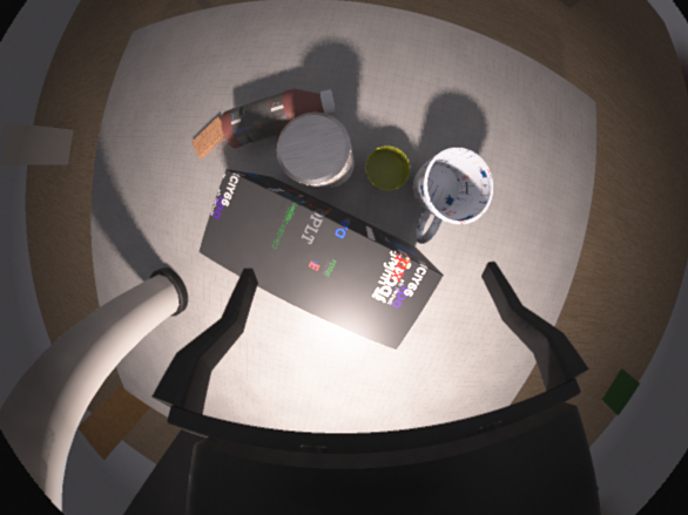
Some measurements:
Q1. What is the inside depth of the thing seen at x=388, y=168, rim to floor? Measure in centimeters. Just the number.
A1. 3.2

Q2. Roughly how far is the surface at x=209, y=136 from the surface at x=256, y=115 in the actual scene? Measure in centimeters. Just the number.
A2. 10.9

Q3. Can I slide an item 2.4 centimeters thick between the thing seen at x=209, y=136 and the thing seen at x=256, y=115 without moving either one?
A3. No

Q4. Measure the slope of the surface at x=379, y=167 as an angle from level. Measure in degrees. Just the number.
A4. 0

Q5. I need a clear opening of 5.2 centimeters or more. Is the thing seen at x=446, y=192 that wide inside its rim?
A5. Yes

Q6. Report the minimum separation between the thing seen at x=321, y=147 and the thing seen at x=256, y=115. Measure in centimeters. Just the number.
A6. 2.0

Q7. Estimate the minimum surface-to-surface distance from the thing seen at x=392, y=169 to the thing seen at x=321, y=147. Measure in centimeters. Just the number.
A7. 1.5

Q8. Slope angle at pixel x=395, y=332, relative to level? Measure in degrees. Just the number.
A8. 0

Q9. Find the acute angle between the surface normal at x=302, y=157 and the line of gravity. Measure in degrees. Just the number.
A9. 0

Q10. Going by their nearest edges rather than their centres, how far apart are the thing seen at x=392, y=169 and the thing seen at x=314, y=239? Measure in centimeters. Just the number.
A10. 4.6

